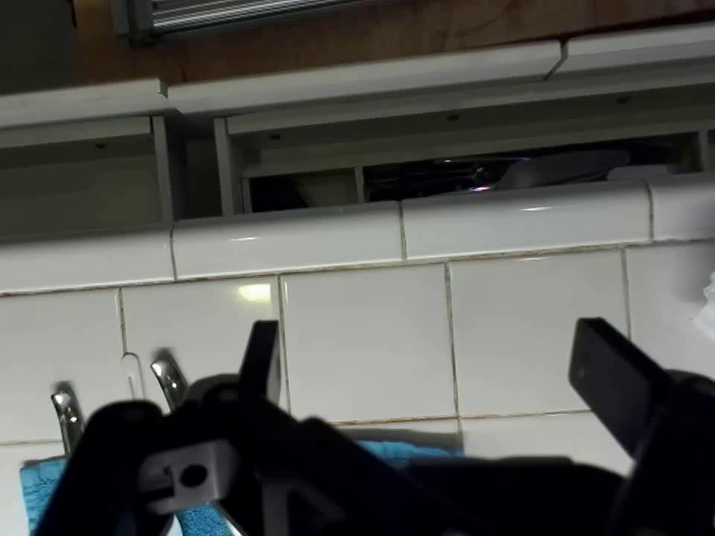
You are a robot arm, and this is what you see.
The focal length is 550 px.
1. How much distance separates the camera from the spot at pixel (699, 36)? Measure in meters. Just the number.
0.400
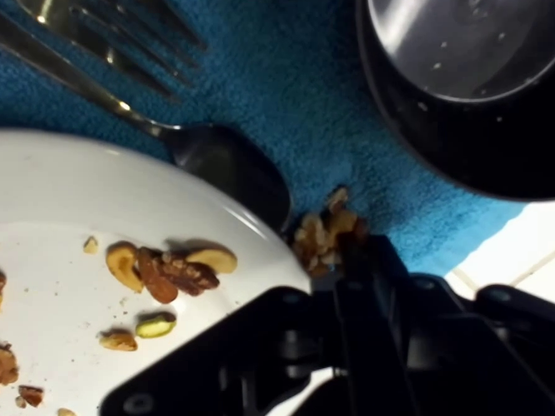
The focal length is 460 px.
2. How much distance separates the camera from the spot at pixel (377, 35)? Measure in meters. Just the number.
0.141
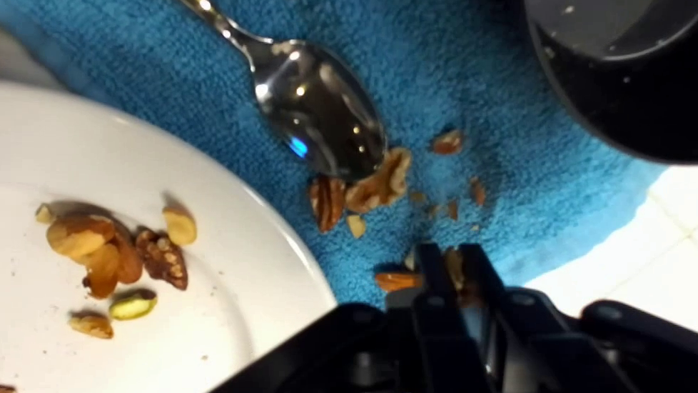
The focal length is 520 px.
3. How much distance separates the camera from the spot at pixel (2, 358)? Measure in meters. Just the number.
0.197
